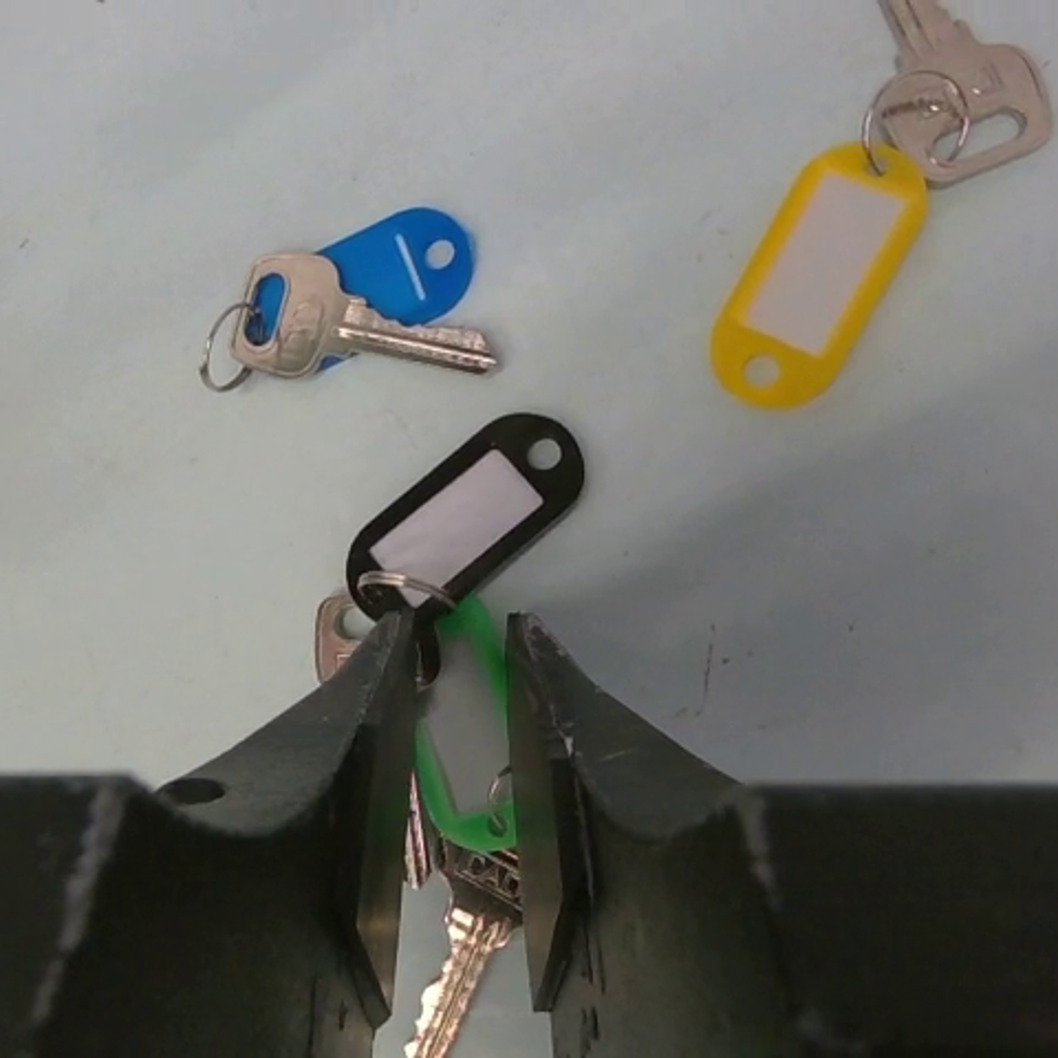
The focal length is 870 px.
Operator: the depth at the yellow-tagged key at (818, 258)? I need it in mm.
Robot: Approx. 147 mm.
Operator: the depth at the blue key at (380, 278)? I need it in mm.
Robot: Approx. 164 mm.
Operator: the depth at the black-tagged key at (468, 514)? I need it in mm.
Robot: Approx. 155 mm.
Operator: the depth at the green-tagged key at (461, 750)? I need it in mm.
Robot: Approx. 154 mm.
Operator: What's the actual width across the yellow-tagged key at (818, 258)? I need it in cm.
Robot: Approx. 2.2 cm.
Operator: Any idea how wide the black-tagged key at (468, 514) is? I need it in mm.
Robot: Approx. 22 mm.
